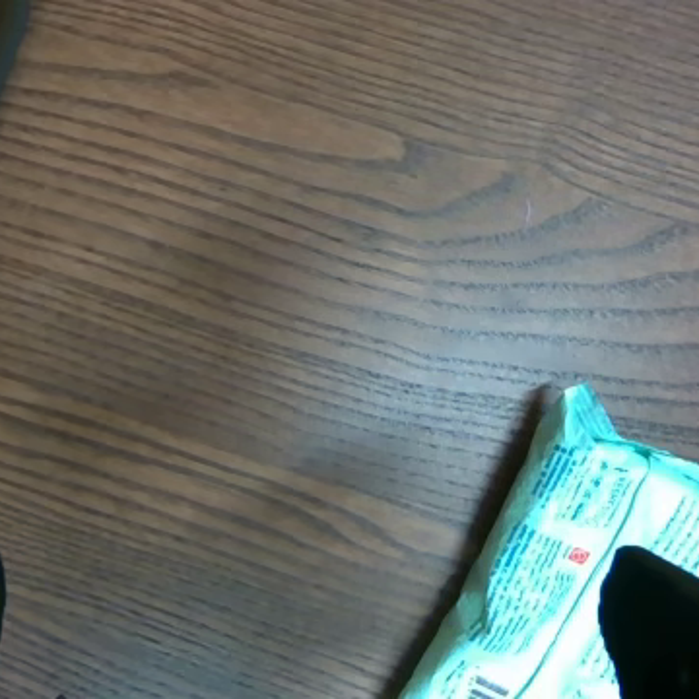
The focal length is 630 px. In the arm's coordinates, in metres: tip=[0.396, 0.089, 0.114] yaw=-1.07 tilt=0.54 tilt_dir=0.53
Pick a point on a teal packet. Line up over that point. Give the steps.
Teal packet: at (606, 494)
Where the gripper would land: (297, 481)
Gap right in the image ≈ 0.091 m
Gap up in the image ≈ 0.002 m
Image right, in the arm's axes = (cos(yaw), sin(yaw)) = (cos(-1.07), sin(-1.07)) = (0.480, -0.877)
Image up, in the arm's axes = (-sin(yaw), cos(yaw)) = (0.877, 0.480)
Move = gap right × image right + gap up × image up = 0.091 × (0.480, -0.877) + 0.002 × (0.877, 0.480) = (0.045, -0.079) m
New position = tip + move = (0.396, 0.089) + (0.045, -0.079) = (0.441, 0.010) m
Length of the move = √(0.045² + (-0.079)²) = 0.091 m
Lined up before the move (within 0.02 m)? 0.091 ≥ 0.02, so no
